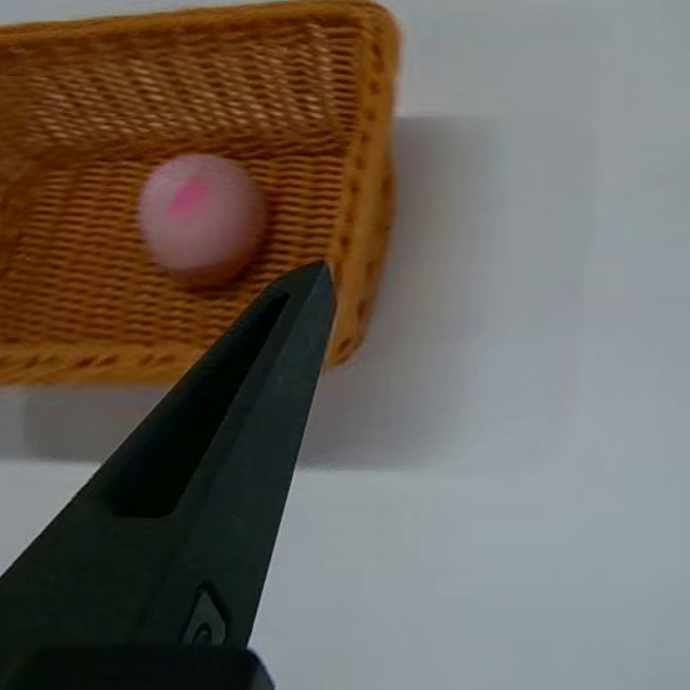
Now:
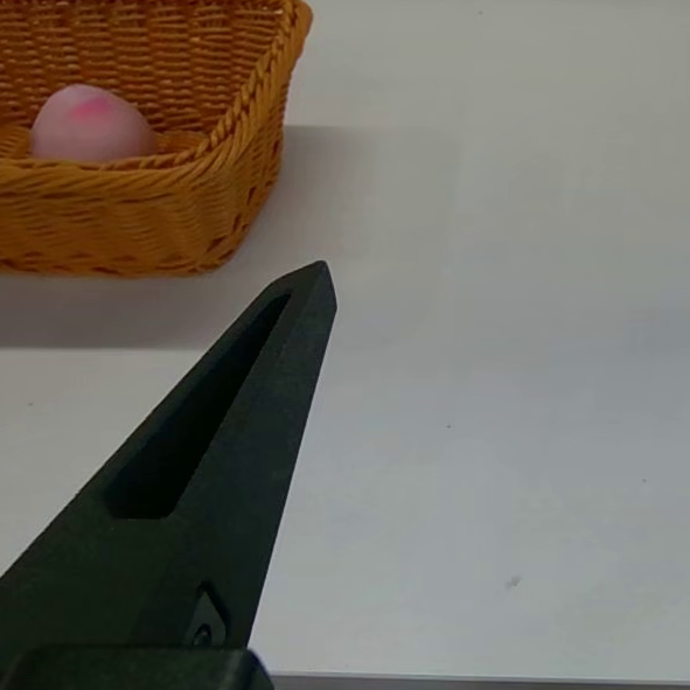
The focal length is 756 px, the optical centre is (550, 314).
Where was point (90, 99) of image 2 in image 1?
[191, 177]
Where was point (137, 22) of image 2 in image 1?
[210, 51]
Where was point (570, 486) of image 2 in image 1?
out of view
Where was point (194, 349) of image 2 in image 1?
[357, 468]
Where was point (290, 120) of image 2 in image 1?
[393, 111]
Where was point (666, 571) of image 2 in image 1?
out of view
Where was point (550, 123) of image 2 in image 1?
out of view
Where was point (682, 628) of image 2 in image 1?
out of view
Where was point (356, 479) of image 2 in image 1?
[536, 640]
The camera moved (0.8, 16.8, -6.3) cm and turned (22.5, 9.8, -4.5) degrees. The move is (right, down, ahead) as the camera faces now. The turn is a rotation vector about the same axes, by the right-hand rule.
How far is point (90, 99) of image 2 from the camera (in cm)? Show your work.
In image 1: (191, 177)
Lens distortion: small
Corrected for the turn = (191, 177) rotated by (-22.5, -9.8, 4.5) degrees = (18, 443)
Shift in y = 443 − 99 = 344 px
Pixels from centre = 443 − 314 = 129 px
Depth = (focal length × move down − pixels from centre × move ahead) / shift = (756 × 16.8 − 129 × (-6.3)) / 344 = (12700.8 − (-812.7)) / 344 = 13513.5 / 344 = 39.3 cm
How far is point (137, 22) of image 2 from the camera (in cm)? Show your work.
In image 1: (210, 51)
Lens distortion: small
Corrected for the turn = (210, 51) rotated by (-22.5, -9.8, 4.5) degrees = (80, 317)
Shift in y = 317 − 22 = 295 px
Pixels from centre = 317 − 314 = 3 px
Depth = (focal length × move down − pixels from centre × move ahead) / shift = (756 × 16.8 − 3 × (-6.3)) / 295 = (12700.8 − (-18.9)) / 295 = 12719.7 / 295 = 43.1 cm
